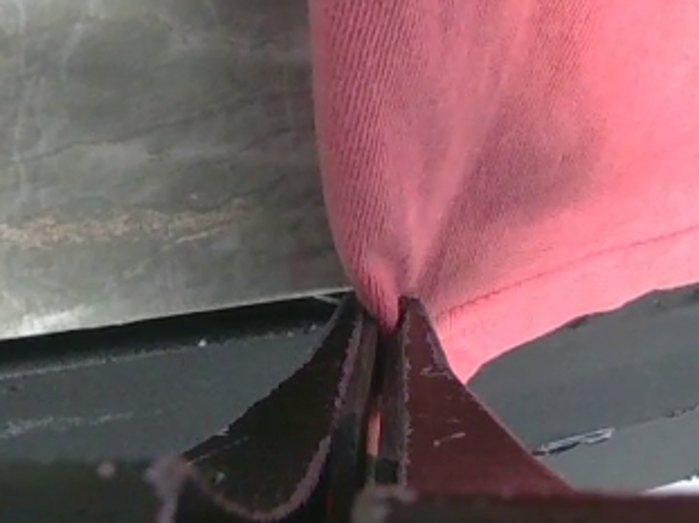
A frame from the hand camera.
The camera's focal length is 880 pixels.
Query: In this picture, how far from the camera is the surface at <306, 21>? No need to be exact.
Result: 4 in
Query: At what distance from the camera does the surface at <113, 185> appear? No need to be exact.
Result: 5 in
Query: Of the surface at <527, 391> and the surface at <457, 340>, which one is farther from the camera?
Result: The surface at <527, 391>
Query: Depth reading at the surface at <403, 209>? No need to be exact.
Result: 5 in
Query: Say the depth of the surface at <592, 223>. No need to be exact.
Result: 6 in
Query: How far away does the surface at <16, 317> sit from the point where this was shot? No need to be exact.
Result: 5 in
